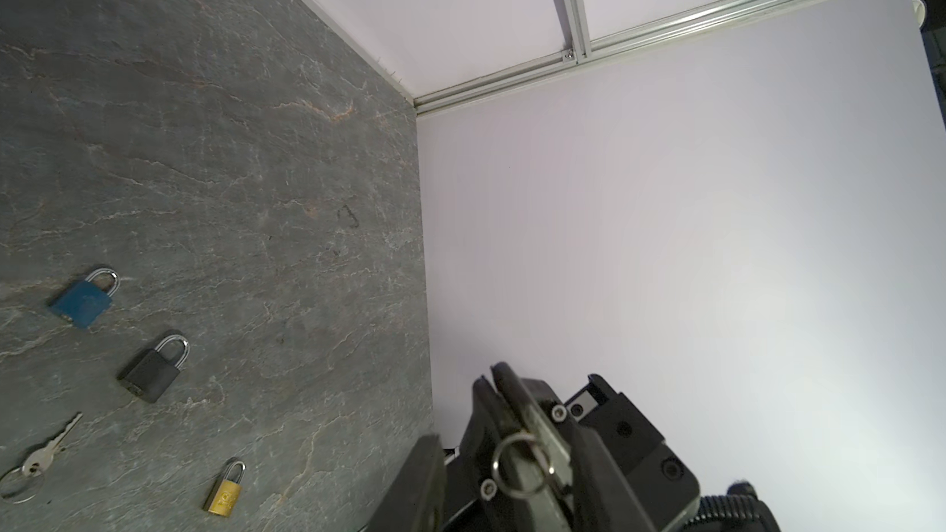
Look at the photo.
If the right side of the image is trimmed away right up to the gripper, is the blue padlock at pixel (84, 300) removed?
A) no B) yes
-> A
If objects were handed over in order from the top of the image to the bottom, which of the black padlock at pixel (149, 376) or the key at pixel (43, 457) would be handed over last?
A) the black padlock B) the key
-> B
Which side of the photo, top or bottom, should a crop start from so that the key at pixel (43, 457) disappears before the blue padlock at pixel (84, 300)?
A) bottom B) top
-> A
